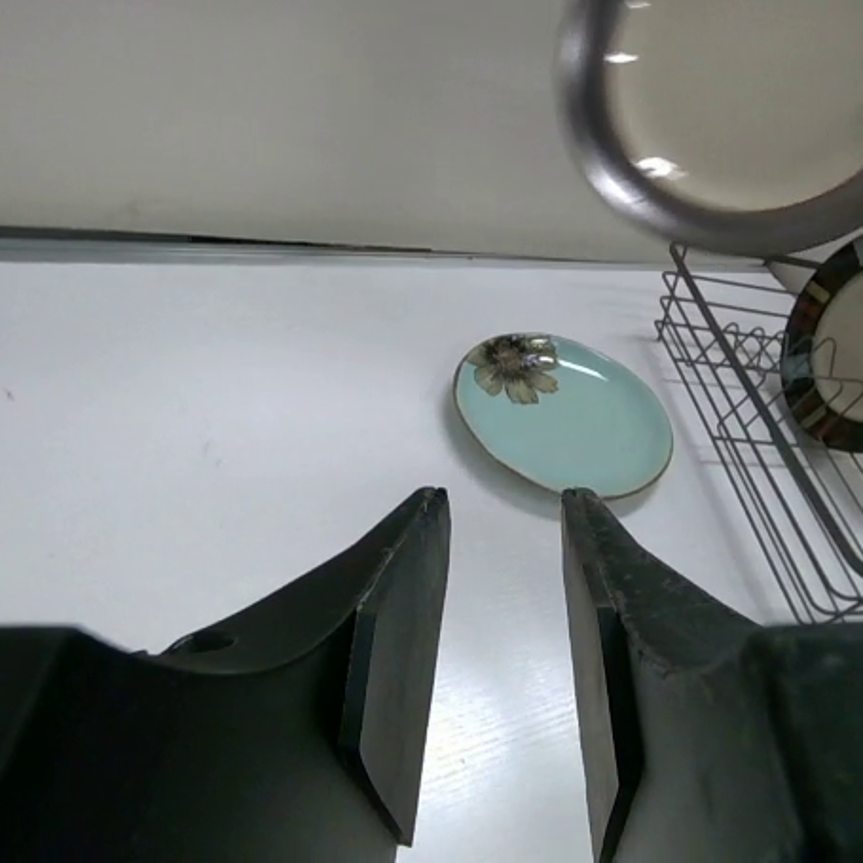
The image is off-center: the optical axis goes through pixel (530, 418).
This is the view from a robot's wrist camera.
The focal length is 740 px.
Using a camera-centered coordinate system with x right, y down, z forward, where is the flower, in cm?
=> -1.8, -5.2, 68.0
